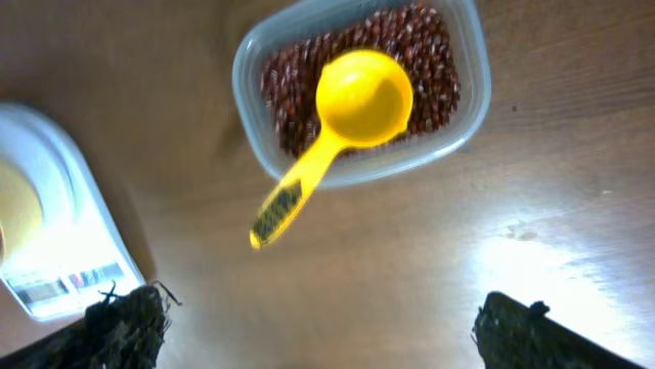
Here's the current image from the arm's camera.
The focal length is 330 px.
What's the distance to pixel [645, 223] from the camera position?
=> 10.9 in
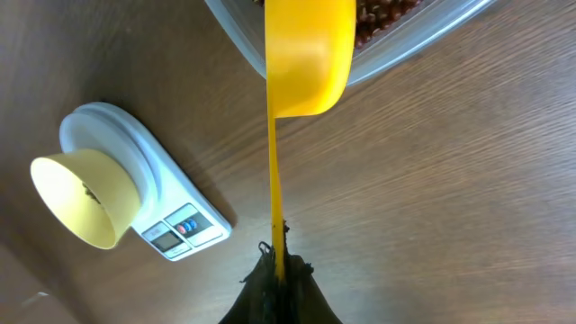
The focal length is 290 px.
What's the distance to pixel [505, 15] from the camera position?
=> 6.3 in
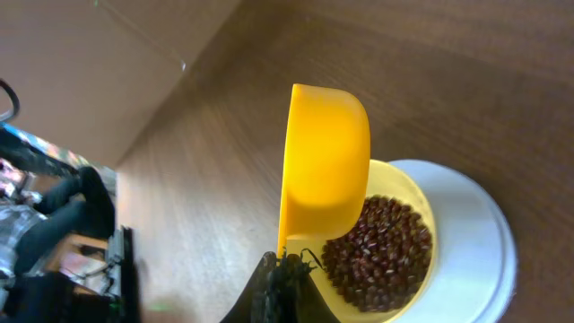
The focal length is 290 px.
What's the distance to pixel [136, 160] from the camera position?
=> 31.8 in
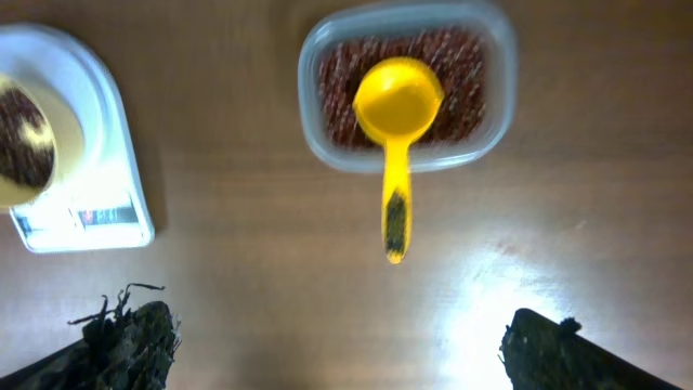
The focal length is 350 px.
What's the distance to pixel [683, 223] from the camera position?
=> 13.4 in
